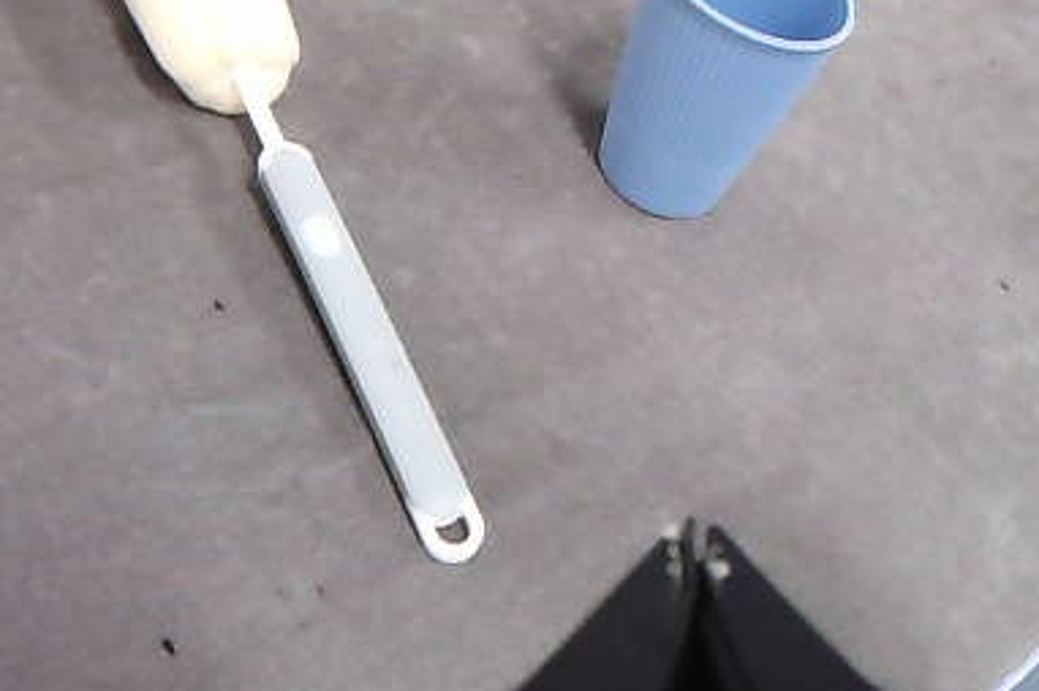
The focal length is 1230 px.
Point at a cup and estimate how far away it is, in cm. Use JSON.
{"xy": [738, 85], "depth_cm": 45.6}
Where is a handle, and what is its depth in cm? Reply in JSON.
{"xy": [398, 412], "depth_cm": 39.3}
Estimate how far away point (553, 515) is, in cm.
41.0
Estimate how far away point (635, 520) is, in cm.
42.0
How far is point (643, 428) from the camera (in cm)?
44.7
